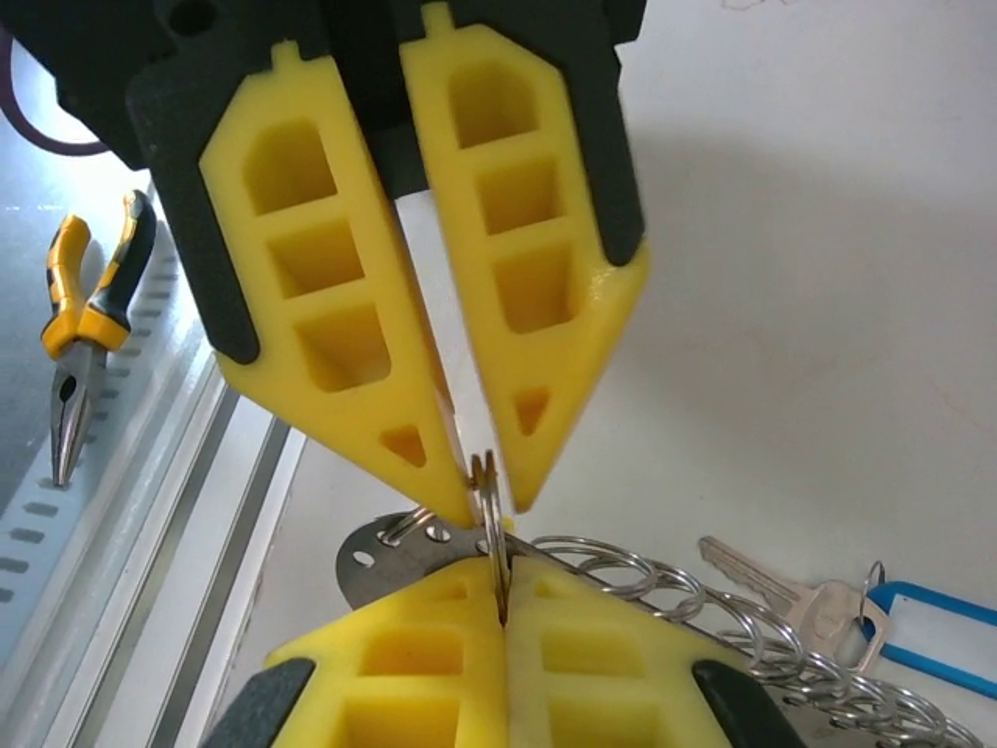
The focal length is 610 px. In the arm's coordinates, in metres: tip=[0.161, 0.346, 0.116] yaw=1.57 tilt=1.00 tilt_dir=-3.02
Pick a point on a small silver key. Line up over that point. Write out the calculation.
Small silver key: pixel (821, 611)
Going straight down, the gripper lands at: (504, 592)
Offset right in the picture ≈ 0.073 m
Offset up in the picture ≈ 0.011 m, ignoring height (the point only appears below the landing spot because of the viewpoint)
Picture right, in the arm's axes = (cos(yaw), sin(yaw)) = (cos(1.57), sin(1.57)) = (0.001, 1.000)
Picture up, in the arm's axes = (-sin(yaw), cos(yaw)) = (-1.000, 0.001)
Move = offset right * picture right + offset up * picture up = 0.073 * (0.001, 1.000) + 0.011 * (-1.000, 0.001) = (-0.011, 0.073) m
Goal = tip + move = (0.161, 0.346) + (-0.011, 0.073) = (0.150, 0.419) m
Distance to move = sqrt((-0.011)^2 + 0.073^2) = 0.074 m
Lined up to begin with (within 0.02 m)? 0.074 >= 0.02, so no
